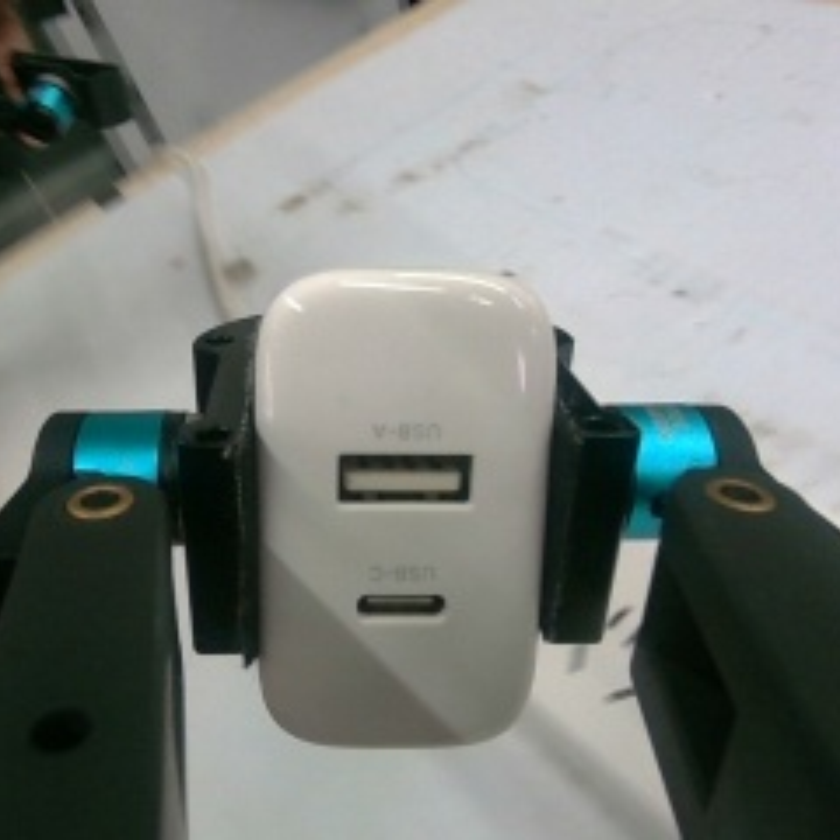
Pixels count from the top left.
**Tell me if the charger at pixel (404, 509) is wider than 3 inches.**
No

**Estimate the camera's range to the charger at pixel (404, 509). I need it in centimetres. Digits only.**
9.0

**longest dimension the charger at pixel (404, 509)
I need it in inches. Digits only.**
2.3

